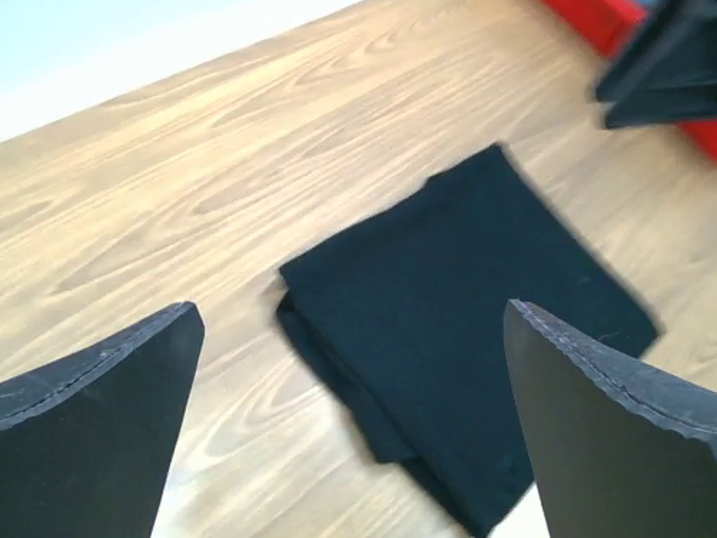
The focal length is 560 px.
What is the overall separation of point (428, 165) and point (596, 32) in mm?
298

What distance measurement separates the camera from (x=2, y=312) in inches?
16.06

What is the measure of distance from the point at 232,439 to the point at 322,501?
77 mm

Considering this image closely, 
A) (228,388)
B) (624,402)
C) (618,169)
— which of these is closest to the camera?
(624,402)

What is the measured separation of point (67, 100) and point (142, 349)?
17.82 inches

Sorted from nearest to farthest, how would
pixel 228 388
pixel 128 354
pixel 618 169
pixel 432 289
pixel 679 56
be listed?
pixel 128 354
pixel 679 56
pixel 228 388
pixel 432 289
pixel 618 169

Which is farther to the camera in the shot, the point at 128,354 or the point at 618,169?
the point at 618,169

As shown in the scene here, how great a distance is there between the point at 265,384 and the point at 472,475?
0.562 feet

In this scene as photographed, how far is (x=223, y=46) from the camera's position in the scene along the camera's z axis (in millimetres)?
546

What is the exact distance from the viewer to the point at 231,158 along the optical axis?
0.50 m

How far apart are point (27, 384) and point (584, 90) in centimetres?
67.1

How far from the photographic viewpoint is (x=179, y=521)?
377mm

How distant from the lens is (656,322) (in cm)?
52.0

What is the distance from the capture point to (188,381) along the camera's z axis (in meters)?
0.15

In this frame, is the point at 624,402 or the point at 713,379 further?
the point at 713,379

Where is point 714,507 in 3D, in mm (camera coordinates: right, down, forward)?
(39, 26, 60)

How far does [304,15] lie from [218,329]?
0.35 metres

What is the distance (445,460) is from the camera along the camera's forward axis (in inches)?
16.69

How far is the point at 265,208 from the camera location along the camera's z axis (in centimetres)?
48.7

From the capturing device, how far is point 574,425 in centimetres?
10.2

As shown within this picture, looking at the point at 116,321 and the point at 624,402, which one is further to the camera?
the point at 116,321

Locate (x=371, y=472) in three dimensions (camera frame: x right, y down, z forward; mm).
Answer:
(10, 149, 414)

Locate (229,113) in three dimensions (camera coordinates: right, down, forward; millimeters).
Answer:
(-120, -145, 520)
